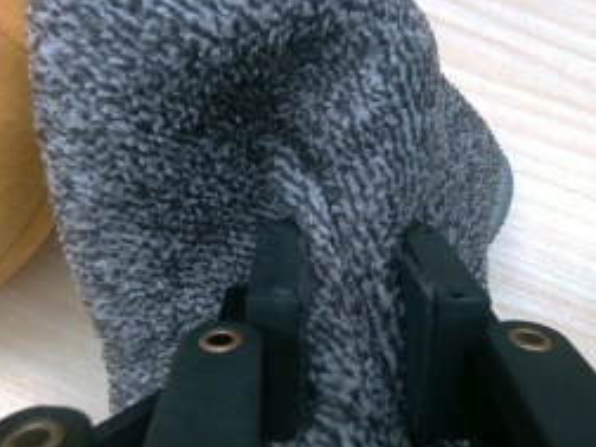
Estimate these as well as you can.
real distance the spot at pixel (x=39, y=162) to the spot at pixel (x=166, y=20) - 0.053 m
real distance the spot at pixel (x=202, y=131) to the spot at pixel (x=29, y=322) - 0.097 m
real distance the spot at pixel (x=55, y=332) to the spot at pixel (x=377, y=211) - 0.108 m
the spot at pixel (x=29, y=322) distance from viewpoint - 0.150 m
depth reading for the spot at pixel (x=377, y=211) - 0.091 m
